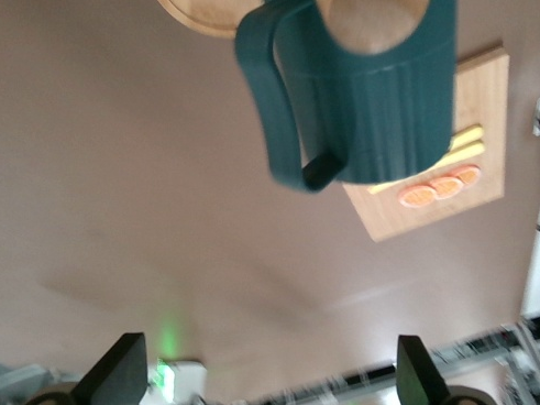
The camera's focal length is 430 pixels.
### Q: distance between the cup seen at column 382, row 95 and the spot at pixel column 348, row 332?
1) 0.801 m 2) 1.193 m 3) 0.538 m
2) 1.193 m

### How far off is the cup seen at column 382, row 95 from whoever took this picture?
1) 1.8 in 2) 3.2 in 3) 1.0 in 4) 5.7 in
4) 5.7 in

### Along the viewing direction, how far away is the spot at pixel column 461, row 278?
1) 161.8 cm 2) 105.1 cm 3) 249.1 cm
2) 105.1 cm

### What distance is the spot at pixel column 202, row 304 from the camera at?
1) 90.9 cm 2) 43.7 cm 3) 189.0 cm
1) 90.9 cm

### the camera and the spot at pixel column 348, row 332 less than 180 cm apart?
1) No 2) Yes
2) Yes

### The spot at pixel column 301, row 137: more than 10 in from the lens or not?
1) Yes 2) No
2) No

